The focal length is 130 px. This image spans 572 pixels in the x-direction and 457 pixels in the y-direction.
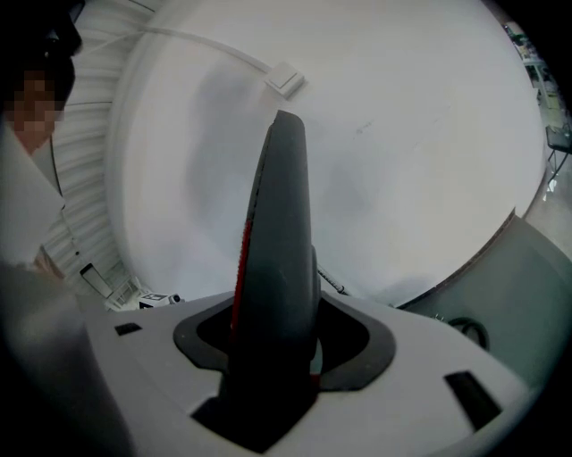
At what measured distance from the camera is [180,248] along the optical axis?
77.1cm

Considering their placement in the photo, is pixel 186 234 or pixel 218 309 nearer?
pixel 218 309

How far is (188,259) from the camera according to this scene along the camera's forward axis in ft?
2.654

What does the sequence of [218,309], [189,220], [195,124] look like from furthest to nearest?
[189,220] → [195,124] → [218,309]

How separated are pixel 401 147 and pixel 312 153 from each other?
28.8 cm

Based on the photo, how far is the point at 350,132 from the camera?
12.86 inches

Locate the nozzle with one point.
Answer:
(278, 259)

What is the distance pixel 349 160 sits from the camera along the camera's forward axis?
0.366 m

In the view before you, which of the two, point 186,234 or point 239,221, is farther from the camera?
point 186,234

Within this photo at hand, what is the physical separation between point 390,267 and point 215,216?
32.82 inches

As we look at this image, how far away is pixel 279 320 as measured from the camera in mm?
70

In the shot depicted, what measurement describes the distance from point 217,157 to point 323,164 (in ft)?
1.254

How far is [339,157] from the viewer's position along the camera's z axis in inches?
14.57

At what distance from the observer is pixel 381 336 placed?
1.72 inches

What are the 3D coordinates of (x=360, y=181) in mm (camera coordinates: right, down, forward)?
(238, -146, 389)

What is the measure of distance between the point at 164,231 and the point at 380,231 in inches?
48.19

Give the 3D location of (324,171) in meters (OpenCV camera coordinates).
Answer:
(0.122, -0.174, 0.400)

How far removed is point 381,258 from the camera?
50.8cm
